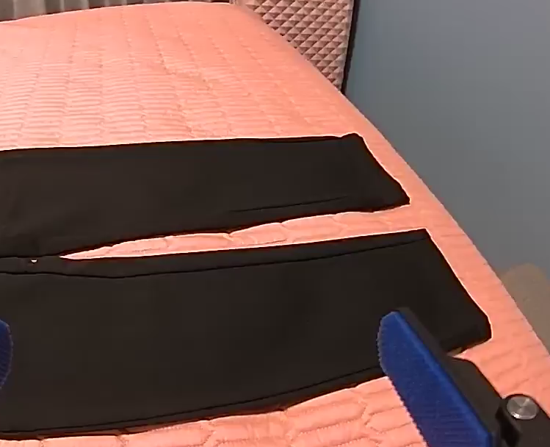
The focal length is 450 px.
pixel x=478, y=136 distance from lens:
116.0 cm.
pixel x=422, y=48 z distance from camera:
130.0 cm.
pixel x=324, y=45 to pixel x=124, y=29 straight line:
80.8 cm.
